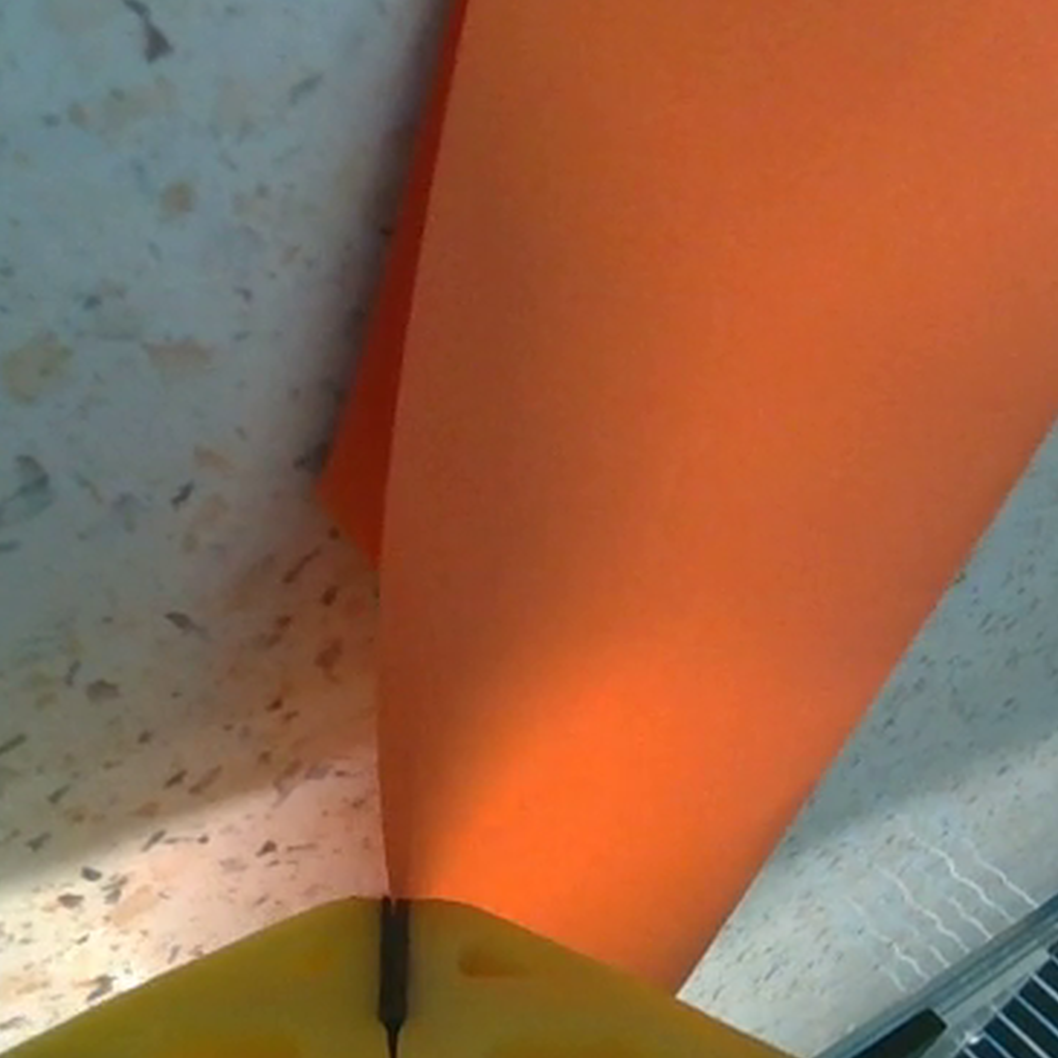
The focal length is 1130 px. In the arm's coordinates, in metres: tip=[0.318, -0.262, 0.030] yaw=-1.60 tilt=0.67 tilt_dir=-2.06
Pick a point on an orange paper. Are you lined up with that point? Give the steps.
Orange paper: at (827, 143)
Going straight down, the gripper lands at: (278, 803)
Gap right in the picture ≈ 0.054 m
Gap up in the picture ≈ 0.051 m
Picture right, in the arm's axes = (cos(yaw), sin(yaw)) = (cos(-1.60), sin(-1.60)) = (-0.029, -1.000)
Picture up, in the arm's axes = (-sin(yaw), cos(yaw)) = (1.000, -0.029)
Move = gap right * picture right + gap up * picture up = 0.054 * (-0.029, -1.000) + 0.051 * (1.000, -0.029) = (0.049, -0.055) m
Goal = tip + move = (0.318, -0.262) + (0.049, -0.055) = (0.367, -0.317) m
Length of the move = sqrt(0.049^2 + (-0.055)^2) = 0.074 m
Lined up (within 0.02 m)? 0.074 >= 0.02, so no
